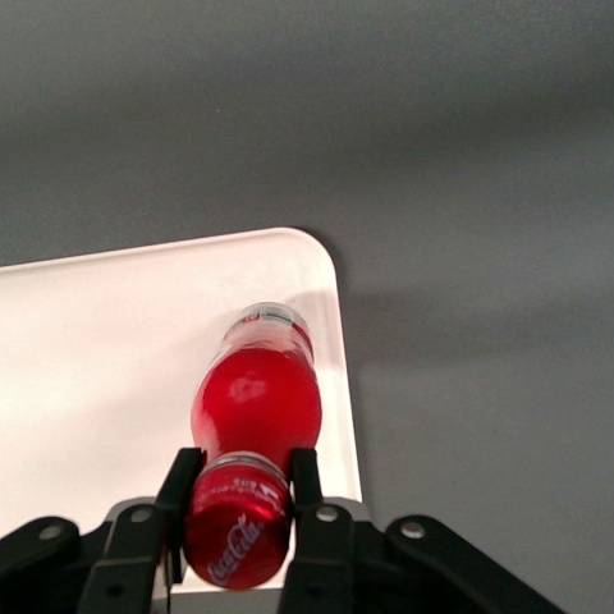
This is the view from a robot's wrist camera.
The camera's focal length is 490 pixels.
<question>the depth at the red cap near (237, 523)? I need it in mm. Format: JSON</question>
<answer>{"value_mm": 116}</answer>
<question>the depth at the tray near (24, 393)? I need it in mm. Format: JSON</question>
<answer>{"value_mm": 359}</answer>
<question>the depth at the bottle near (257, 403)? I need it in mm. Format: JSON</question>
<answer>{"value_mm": 165}</answer>
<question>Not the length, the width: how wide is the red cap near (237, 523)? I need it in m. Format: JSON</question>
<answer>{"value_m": 0.025}</answer>
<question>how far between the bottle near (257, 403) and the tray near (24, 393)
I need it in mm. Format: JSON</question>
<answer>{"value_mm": 263}</answer>
